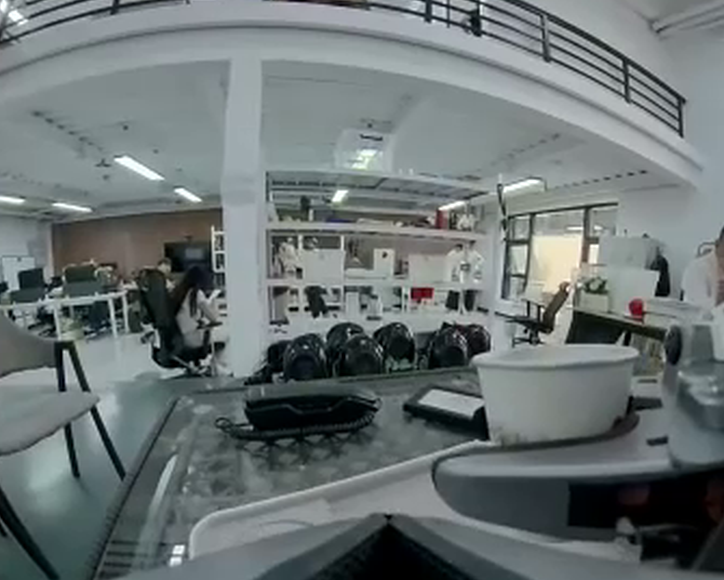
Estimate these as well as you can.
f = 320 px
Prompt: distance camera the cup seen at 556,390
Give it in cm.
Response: 10.7 cm

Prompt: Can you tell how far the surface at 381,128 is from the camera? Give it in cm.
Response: 386.9 cm

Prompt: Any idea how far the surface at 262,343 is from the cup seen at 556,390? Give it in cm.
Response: 243.9 cm

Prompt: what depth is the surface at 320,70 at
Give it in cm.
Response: 232.5 cm

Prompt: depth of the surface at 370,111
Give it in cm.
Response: 348.5 cm

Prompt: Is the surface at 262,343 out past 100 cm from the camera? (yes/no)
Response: Yes

